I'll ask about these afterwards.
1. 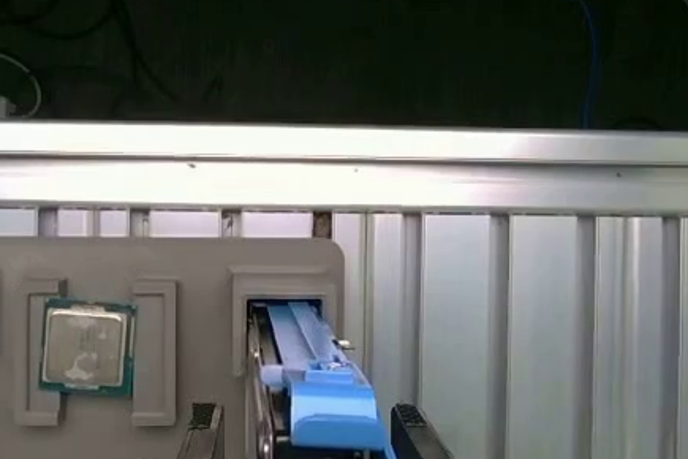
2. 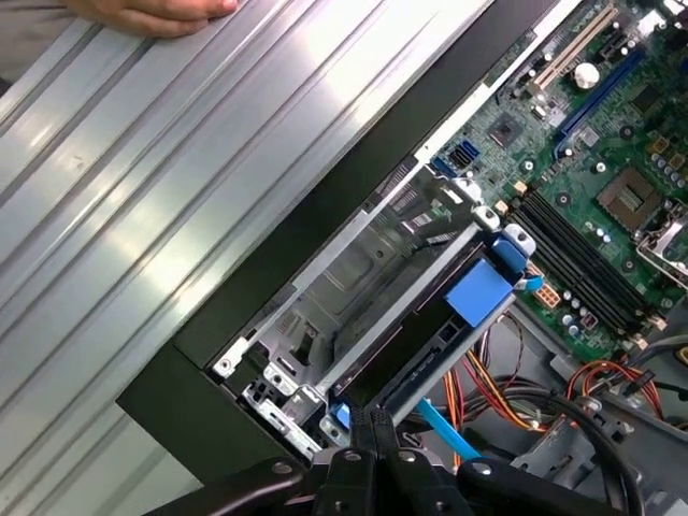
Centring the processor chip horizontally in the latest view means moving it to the left.
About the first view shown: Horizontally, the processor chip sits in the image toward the left.
